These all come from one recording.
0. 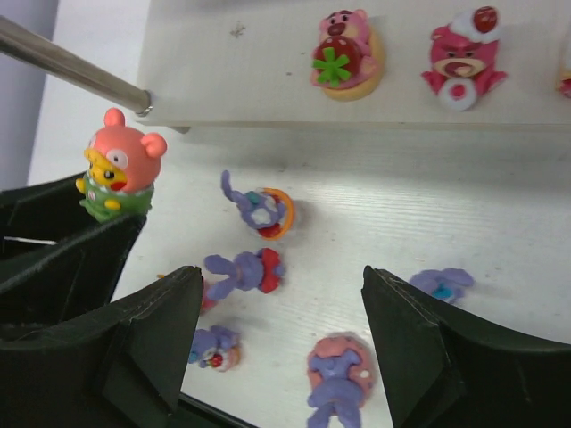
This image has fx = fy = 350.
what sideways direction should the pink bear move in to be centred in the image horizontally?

Right

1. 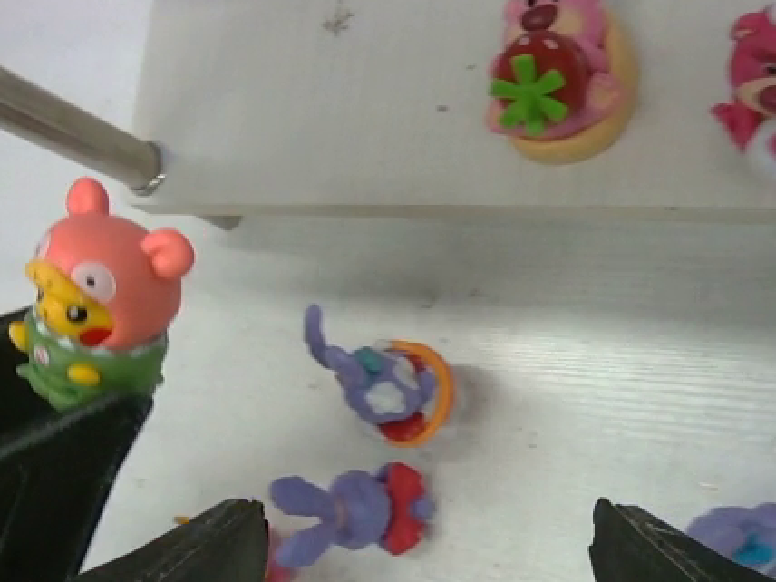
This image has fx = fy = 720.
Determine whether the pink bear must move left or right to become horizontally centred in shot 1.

Right

